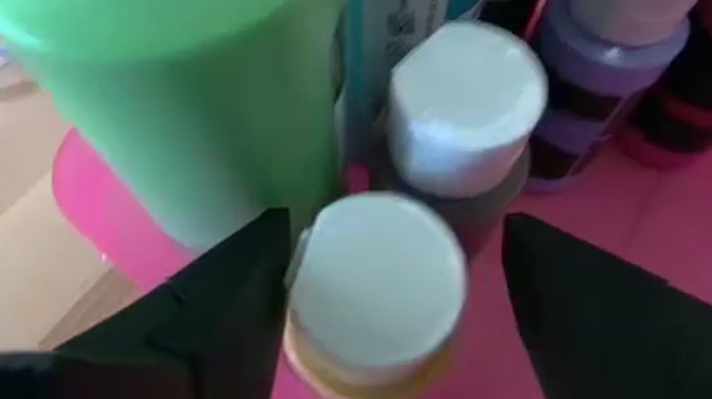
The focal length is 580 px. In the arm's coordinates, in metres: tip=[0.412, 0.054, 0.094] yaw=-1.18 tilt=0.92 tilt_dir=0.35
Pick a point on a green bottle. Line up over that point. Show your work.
Green bottle: pixel (169, 18)
Where the gripper would land: (398, 234)
Gap right in the image ≈ -0.031 m
Gap up in the image ≈ 0.001 m
Image right, in the arm's axes = (cos(yaw), sin(yaw)) = (cos(-1.18), sin(-1.18)) = (0.381, -0.925)
Image up, in the arm's axes = (-sin(yaw), cos(yaw)) = (0.925, 0.381)
Move = gap right × image right + gap up × image up = -0.031 × (0.381, -0.925) + 0.001 × (0.925, 0.381) = (-0.011, 0.029) m
Goal = tip + move = (0.412, 0.054) + (-0.011, 0.029) = (0.401, 0.083) m
Distance to move = √((-0.011)² + 0.029²) = 0.031 m
Already lined up (within 0.02 m)? 0.031 ≥ 0.02, so no
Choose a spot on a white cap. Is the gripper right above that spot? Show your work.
White cap: pixel (374, 288)
Where the gripper would land: (398, 234)
Gap right in the image ≈ -0.006 m
Gap up in the image ≈ -0.016 m
Image right, in the arm's axes = (cos(yaw), sin(yaw)) = (cos(-1.18), sin(-1.18)) = (0.381, -0.925)
Image up, in the arm's axes = (-sin(yaw), cos(yaw)) = (0.925, 0.381)
Move = gap right × image right + gap up × image up = -0.006 × (0.381, -0.925) + (-0.016) × (0.925, 0.381) = (-0.017, -0.001) m
Goal = tip + move = (0.412, 0.054) + (-0.017, -0.001) = (0.395, 0.053) m
Distance to move = √((-0.017)² + (-0.001)²) = 0.017 m
Lined up (within 0.02 m)? 0.017 < 0.02, so yes
